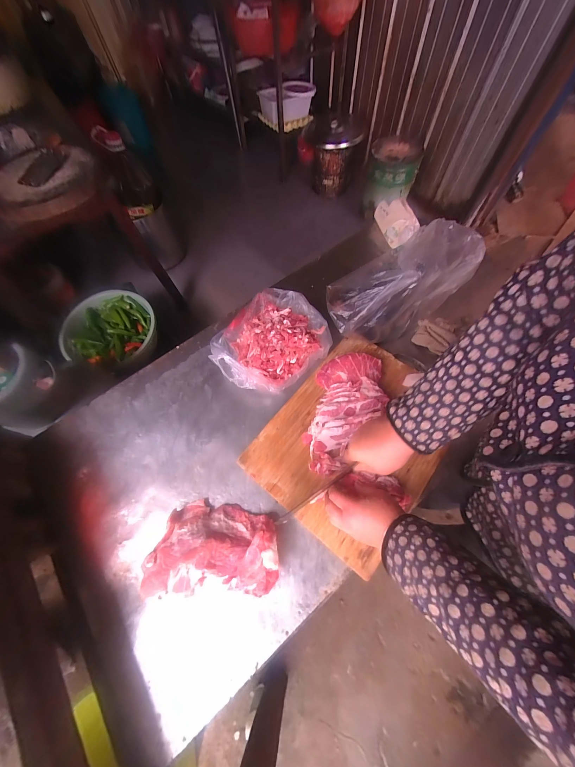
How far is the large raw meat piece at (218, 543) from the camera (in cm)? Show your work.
Edge pixels: (142, 564), (279, 564)
True span ≈ 23.4 cm
Span in the image = 279 - 142 = 137 px
Focal length ≈ 270 px
Distance from the camera = focal length * true span / span in the image = 270 * 23.4 / 137 = 46.1 cm
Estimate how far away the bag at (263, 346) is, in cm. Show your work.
Edge pixels: (233, 383), (311, 305)
True span ≈ 25.7 cm
Span in the image = sqrt((311 - 233)^2 + (383 - 305)^2) = 110 px
Distance from the camera = focal length * true span / span in the image = 270 * 25.7 / 110 = 63.1 cm
